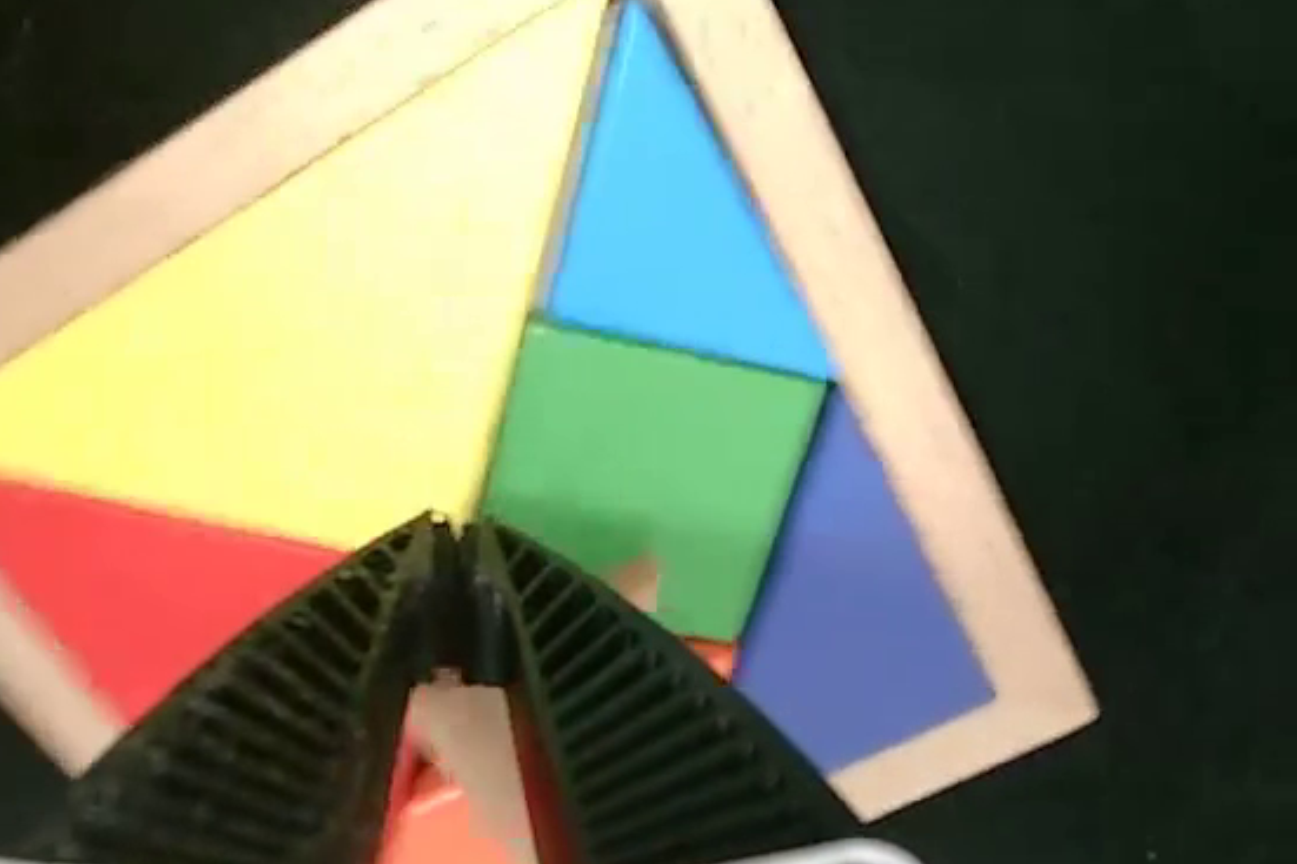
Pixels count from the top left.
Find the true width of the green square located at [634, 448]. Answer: For the green square located at [634, 448], the width is 3.5 cm.
